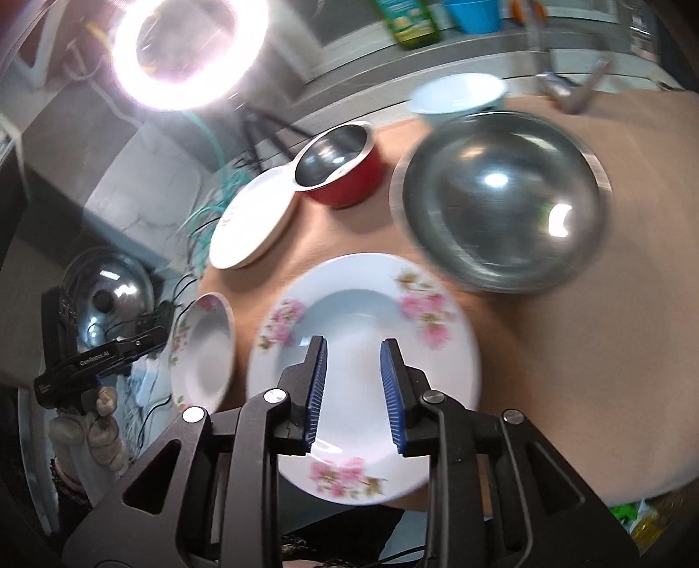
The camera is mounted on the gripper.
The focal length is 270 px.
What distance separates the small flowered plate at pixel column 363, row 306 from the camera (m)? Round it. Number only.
0.23
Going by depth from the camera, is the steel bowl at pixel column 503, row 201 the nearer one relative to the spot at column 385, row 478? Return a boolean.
false
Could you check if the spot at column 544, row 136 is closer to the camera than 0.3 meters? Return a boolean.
true
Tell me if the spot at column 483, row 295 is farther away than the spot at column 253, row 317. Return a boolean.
false
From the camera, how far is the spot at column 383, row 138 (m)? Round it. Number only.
0.34
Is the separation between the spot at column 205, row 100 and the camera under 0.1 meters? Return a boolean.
false
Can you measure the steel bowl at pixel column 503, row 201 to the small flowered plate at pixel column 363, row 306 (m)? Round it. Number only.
0.14
